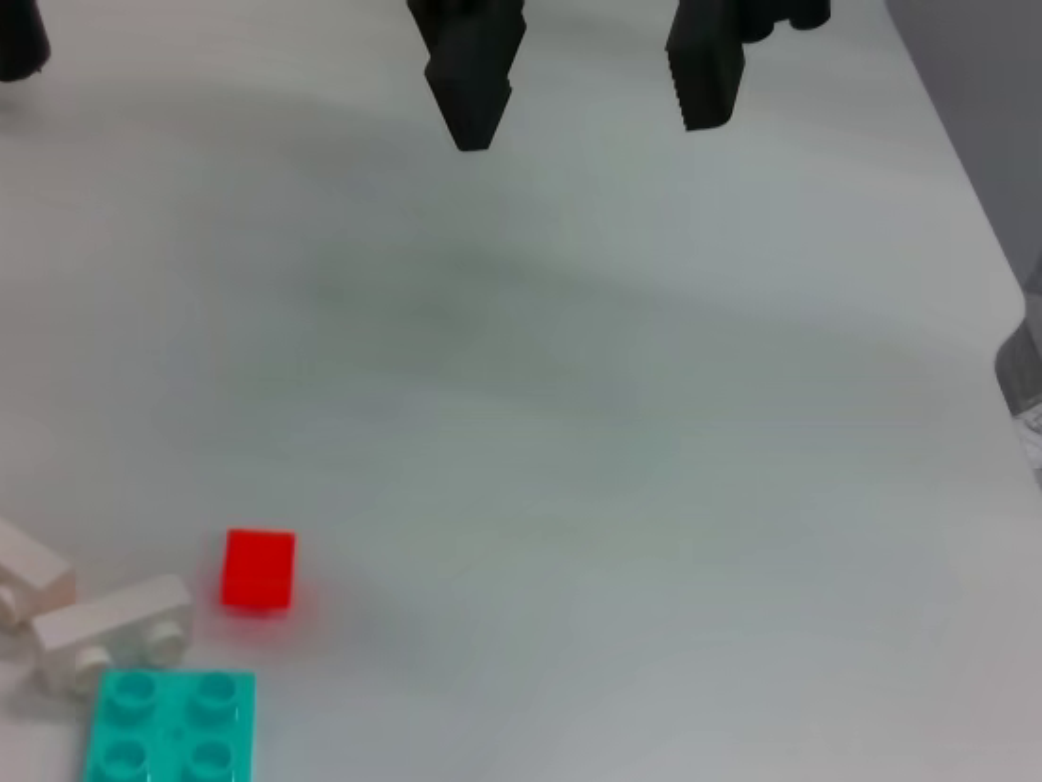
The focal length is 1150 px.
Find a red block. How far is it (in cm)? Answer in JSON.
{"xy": [259, 569], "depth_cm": 25.9}
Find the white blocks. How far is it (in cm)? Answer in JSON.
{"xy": [61, 595], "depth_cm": 24.8}
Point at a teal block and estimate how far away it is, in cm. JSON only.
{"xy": [167, 752], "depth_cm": 22.3}
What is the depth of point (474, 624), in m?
0.27
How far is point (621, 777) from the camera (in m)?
0.24
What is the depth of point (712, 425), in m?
0.34
